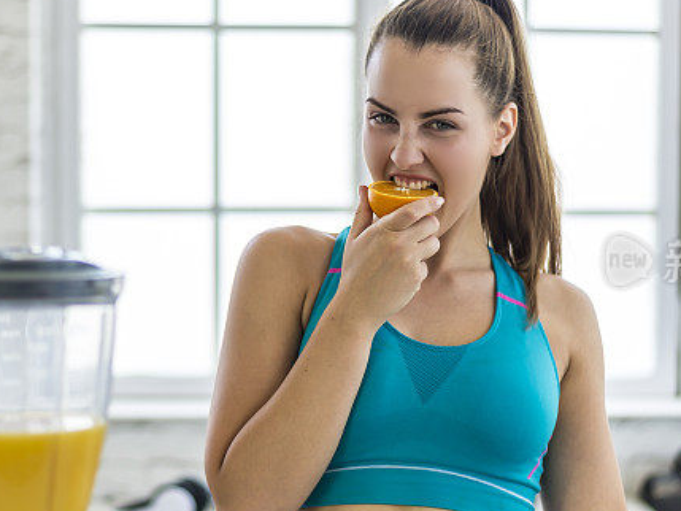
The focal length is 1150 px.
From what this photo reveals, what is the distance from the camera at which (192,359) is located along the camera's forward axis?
122 inches

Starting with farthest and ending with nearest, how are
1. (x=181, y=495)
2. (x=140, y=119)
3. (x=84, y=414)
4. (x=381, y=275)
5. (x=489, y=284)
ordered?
1. (x=140, y=119)
2. (x=181, y=495)
3. (x=489, y=284)
4. (x=381, y=275)
5. (x=84, y=414)

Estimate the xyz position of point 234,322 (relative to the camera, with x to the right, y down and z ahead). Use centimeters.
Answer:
(-13, 8, 138)

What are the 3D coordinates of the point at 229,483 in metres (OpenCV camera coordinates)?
(-0.12, 0.25, 1.25)

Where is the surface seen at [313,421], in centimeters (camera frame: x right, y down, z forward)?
(-3, 18, 121)

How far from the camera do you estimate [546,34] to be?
3135 millimetres

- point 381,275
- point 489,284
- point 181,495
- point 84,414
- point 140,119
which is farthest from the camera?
point 140,119

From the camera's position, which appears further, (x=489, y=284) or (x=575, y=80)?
(x=575, y=80)

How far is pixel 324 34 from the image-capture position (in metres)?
3.10

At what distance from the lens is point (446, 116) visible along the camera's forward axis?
4.45 ft

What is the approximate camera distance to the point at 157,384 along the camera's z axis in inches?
121

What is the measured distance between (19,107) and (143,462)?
3.08 feet

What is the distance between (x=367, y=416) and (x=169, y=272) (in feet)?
5.98

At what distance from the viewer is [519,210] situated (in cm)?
159

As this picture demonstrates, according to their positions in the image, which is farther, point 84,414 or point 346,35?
point 346,35

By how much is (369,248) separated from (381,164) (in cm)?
19

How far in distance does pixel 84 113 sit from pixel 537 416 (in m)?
2.00

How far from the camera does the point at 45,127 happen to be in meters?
3.03

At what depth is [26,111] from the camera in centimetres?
284

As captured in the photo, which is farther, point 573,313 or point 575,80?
point 575,80

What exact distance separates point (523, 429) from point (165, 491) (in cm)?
141

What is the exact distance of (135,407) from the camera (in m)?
2.96

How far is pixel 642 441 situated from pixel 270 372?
1.87 m
